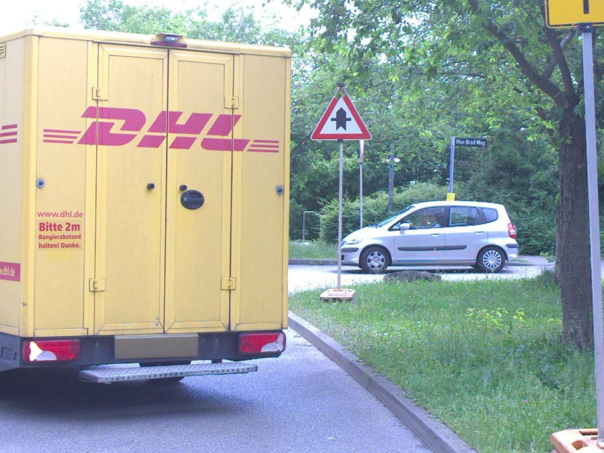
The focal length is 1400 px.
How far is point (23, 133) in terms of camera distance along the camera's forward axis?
9.40m

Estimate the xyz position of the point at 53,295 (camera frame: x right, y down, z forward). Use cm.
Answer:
(-164, 45, 925)

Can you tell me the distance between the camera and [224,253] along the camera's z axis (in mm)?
9881

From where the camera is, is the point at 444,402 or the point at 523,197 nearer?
the point at 444,402

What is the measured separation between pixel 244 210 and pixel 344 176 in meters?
33.6

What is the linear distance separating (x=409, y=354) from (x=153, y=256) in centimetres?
356

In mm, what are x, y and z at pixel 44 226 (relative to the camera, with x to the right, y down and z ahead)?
(-1699, 2, 9218)

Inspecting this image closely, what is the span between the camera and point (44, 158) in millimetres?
9181

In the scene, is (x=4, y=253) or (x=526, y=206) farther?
(x=526, y=206)

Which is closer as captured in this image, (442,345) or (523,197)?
(442,345)

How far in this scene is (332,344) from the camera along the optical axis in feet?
46.4

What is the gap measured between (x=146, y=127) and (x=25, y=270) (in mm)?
1261

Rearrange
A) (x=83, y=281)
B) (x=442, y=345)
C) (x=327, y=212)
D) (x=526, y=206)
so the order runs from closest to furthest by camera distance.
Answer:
(x=83, y=281)
(x=442, y=345)
(x=526, y=206)
(x=327, y=212)

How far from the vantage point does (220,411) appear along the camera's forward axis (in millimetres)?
10189

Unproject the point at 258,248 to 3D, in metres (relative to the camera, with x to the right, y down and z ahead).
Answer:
(-0.31, 0.15, 10.05)

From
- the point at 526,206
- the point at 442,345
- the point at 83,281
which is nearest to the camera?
the point at 83,281

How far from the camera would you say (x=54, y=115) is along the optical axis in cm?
922

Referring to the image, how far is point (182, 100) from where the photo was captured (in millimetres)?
9680

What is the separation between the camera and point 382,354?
1268 centimetres

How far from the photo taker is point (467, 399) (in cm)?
975

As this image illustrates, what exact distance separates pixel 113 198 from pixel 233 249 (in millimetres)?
980

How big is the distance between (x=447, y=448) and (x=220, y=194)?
101 inches

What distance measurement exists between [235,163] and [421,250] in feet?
64.5
